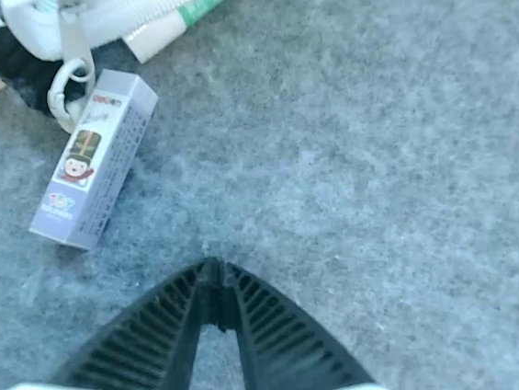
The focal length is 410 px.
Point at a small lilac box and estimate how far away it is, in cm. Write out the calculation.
Location: (95, 159)
Endpoints: (60, 242), (136, 74)
Span in the image = sqrt((136 - 60)^2 + (242 - 74)^2) = 184 px
Actual span: about 5.9 cm
Distance from the camera = focal length * actual span / span in the image = 410 * 5.9 / 184 = 13.1 cm
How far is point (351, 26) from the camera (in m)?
0.156
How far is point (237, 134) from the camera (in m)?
0.149
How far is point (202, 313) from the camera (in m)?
0.117
